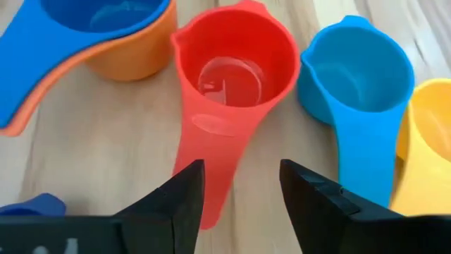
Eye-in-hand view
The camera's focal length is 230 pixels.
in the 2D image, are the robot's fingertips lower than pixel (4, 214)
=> no
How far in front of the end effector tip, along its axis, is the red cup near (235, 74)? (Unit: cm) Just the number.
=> 8.7
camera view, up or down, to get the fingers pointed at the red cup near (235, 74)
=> up
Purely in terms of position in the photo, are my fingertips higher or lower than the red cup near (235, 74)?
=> lower
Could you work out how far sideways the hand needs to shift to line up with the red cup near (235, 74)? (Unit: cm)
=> left: 0.4
